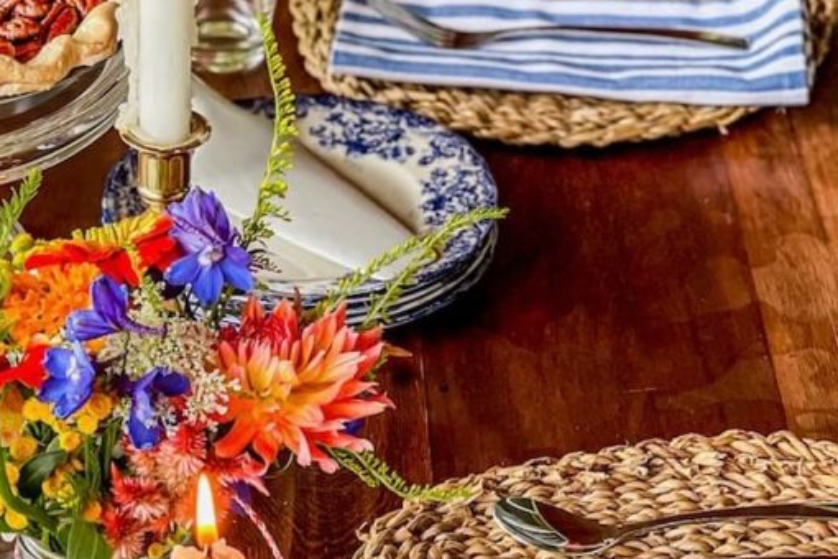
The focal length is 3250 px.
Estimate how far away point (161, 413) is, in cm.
119.6
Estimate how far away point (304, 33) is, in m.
1.757
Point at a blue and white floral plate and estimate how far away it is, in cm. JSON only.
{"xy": [396, 184], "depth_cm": 162.7}
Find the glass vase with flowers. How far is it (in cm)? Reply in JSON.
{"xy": [87, 410], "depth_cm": 120.3}
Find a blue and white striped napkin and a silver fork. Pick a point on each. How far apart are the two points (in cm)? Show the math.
Blue and white striped napkin: at (582, 55), depth ≈ 173.0 cm
Silver fork: at (524, 30), depth ≈ 173.8 cm
Offset in the image plane ≈ 3.4 cm
Depth offset = 173.8 - 173.0 = 0.8 cm
Total distance = √(offset in the image plane² + depth offset²) = √(3.4² + 0.8²) = 3.5 cm
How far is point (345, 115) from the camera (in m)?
1.656
